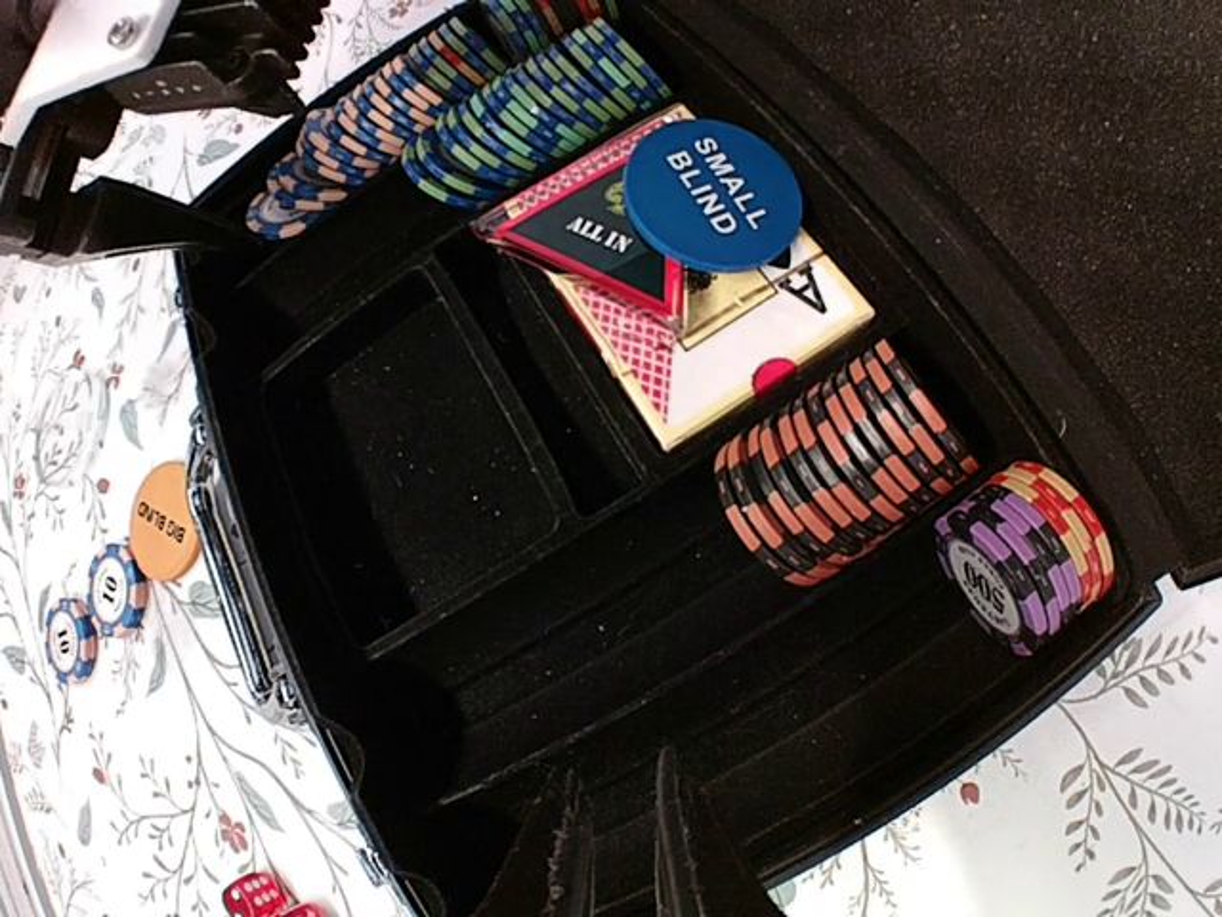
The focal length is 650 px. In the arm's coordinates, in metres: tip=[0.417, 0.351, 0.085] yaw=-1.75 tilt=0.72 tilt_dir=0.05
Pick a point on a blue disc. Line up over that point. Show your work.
Blue disc: at (715, 195)
Where the gripper would land: (671, 724)
Error right in the image: about 0.021 m
Error up in the image: about 0.131 m
Image right, in the arm's axes = (cos(yaw), sin(yaw)) = (cos(-1.75), sin(-1.75)) = (-0.178, -0.984)
Image up, in the arm's axes = (-sin(yaw), cos(yaw)) = (0.984, -0.178)
Move = error right * image right + error up * image up = 0.021 * (-0.178, -0.984) + 0.131 * (0.984, -0.178) = (0.125, -0.044) m
New position = tip + move = (0.417, 0.351) + (0.125, -0.044) = (0.542, 0.307) m
Length of the move = sqrt(0.125^2 + (-0.044)^2) = 0.133 m
Lined up before the move (within 0.02 m)? 0.133 >= 0.02, so no
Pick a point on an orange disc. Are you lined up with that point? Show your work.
Orange disc: at (163, 526)
Where the gripper would land: (671, 724)
Error right in the image: about -0.200 m
Error up in the image: about 0.058 m
Image right, in the arm's axes = (cos(yaw), sin(yaw)) = (cos(-1.75), sin(-1.75)) = (-0.178, -0.984)
Image up, in the arm's axes = (-sin(yaw), cos(yaw)) = (0.984, -0.178)
Move = error right * image right + error up * image up = -0.200 * (-0.178, -0.984) + 0.058 * (0.984, -0.178) = (0.093, 0.186) m
New position = tip + move = (0.417, 0.351) + (0.093, 0.186) = (0.510, 0.537) m
Length of the move = sqrt(0.093^2 + 0.186^2) = 0.208 m
Lined up (within 0.02 m)? 0.208 >= 0.02, so no
